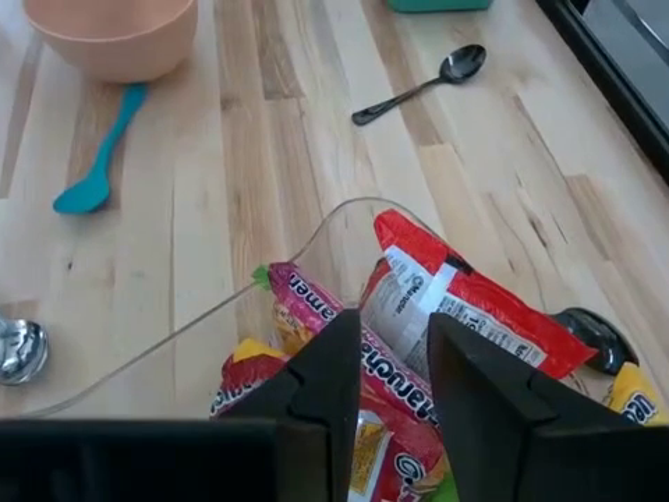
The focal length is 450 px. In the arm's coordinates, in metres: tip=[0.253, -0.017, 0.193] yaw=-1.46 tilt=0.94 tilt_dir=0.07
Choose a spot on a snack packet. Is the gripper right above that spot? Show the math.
Snack packet: at (399, 451)
Spot straight below the gripper: (364, 425)
Offset right in the picture ~ 0.015 m
Offset up in the picture ~ -0.009 m
Picture right, in the arm's axes = (cos(yaw), sin(yaw)) = (cos(-1.46), sin(-1.46)) = (0.111, -0.994)
Picture up, in the arm's axes = (-sin(yaw), cos(yaw)) = (0.994, 0.111)
Move = offset right * picture right + offset up * picture up = 0.015 * (0.111, -0.994) + (-0.009) * (0.994, 0.111) = (-0.007, -0.016) m
New position = tip + move = (0.253, -0.017) + (-0.007, -0.016) = (0.246, -0.033) m
Distance to move = sqrt((-0.007)**2 + (-0.016)**2) = 0.017 m
Lined up (within 0.02 m)? 0.017 < 0.02, so yes
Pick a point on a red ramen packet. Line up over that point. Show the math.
Red ramen packet: at (424, 283)
Spot straight below the gripper: (364, 425)
Offset right in the picture ~ 0.029 m
Offset up in the picture ~ 0.063 m
Picture right, in the arm's axes = (cos(yaw), sin(yaw)) = (cos(-1.46), sin(-1.46)) = (0.111, -0.994)
Picture up, in the arm's axes = (-sin(yaw), cos(yaw)) = (0.994, 0.111)
Move = offset right * picture right + offset up * picture up = 0.029 * (0.111, -0.994) + 0.063 * (0.994, 0.111) = (0.066, -0.022) m
New position = tip + move = (0.253, -0.017) + (0.066, -0.022) = (0.319, -0.039) m
Distance to move = sqrt(0.066**2 + (-0.022)**2) = 0.070 m
Lined up to begin with (within 0.02 m)? 0.070 >= 0.02, so no
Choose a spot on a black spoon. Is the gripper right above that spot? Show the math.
Black spoon: at (460, 64)
Spot straight below the gripper: (364, 425)
Offset right in the picture ~ 0.112 m
Offset up in the picture ~ 0.379 m
Picture right, in the arm's axes = (cos(yaw), sin(yaw)) = (cos(-1.46), sin(-1.46)) = (0.111, -0.994)
Picture up, in the arm's axes = (-sin(yaw), cos(yaw)) = (0.994, 0.111)
Move = offset right * picture right + offset up * picture up = 0.112 * (0.111, -0.994) + 0.379 * (0.994, 0.111) = (0.389, -0.069) m
New position = tip + move = (0.253, -0.017) + (0.389, -0.069) = (0.642, -0.086) m
Distance to move = sqrt(0.389**2 + (-0.069)**2) = 0.395 m
Lined up (within 0.02 m)? 0.395 >= 0.02, so no
